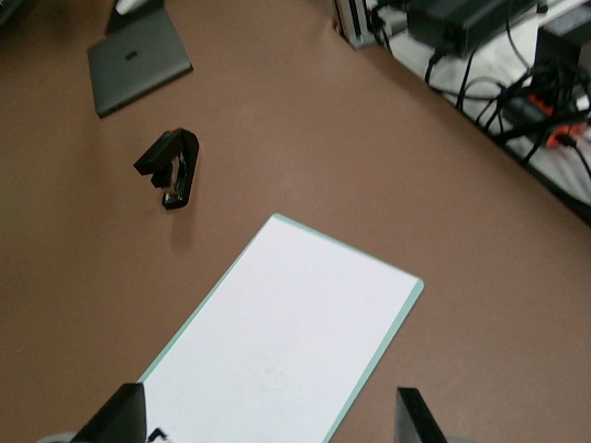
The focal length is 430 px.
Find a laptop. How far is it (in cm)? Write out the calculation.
Pixel: (140, 57)
Edge pixels: (92, 83), (178, 37)
Size in the image = sqrt((178 - 92)^2 + (83 - 37)^2) = 98 px
Actual size: about 20.9 cm
Distance = focal length * actual size / size in the image = 430 * 20.9 / 98 = 91.7 cm
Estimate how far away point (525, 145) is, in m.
0.520
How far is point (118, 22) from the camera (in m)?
1.073
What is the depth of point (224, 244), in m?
0.565
